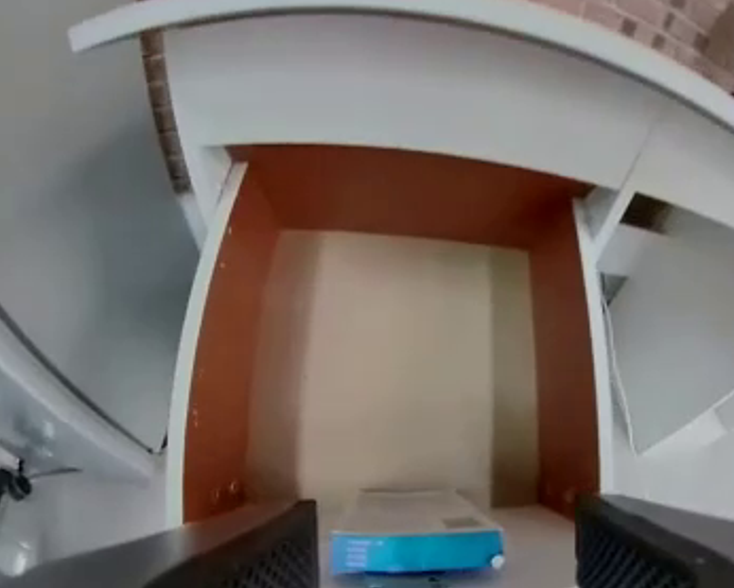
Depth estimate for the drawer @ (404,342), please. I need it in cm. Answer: 29.9 cm
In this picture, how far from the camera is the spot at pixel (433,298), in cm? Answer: 31.2 cm
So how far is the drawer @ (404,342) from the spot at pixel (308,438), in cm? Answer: 12.4 cm
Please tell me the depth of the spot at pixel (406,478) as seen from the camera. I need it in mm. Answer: 253 mm
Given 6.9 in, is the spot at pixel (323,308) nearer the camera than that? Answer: No
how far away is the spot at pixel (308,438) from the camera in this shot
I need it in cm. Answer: 27.4 cm
